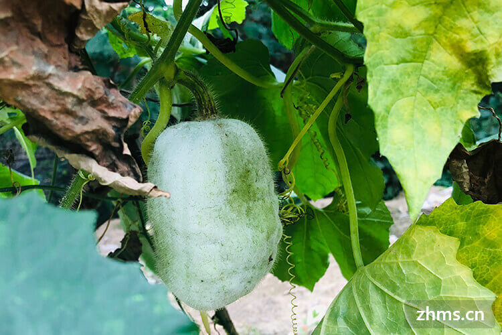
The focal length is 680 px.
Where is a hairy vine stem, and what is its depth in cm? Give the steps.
Location: (346, 178)
Opposite edges: (348, 68), (358, 266)
Span in pixels = √((358 − 348)² + (266 − 68)²) = 198 px
True span ≈ 24.8 cm
Depth = focal length × true span ÷ span in pixels = 680 × 24.8 ÷ 198 = 85.2 cm
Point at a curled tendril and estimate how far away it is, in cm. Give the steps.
Location: (316, 143)
Opposite edges: (300, 98), (335, 173)
Span in pixels = √((335 − 300)² + (173 − 98)²) = 83 px
True span ≈ 12.0 cm
Depth = focal length × true span ÷ span in pixels = 680 × 12.0 ÷ 83 = 98.3 cm
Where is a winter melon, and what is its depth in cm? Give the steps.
Location: (213, 211)
Opposite edges: (210, 120), (217, 307)
Span in pixels = √((217 − 210)² + (307 − 120)²) = 187 px
True span ≈ 19.9 cm
Depth = focal length × true span ÷ span in pixels = 680 × 19.9 ÷ 187 = 72.4 cm
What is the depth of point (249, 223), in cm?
72.2
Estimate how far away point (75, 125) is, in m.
0.622
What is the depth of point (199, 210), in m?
0.704
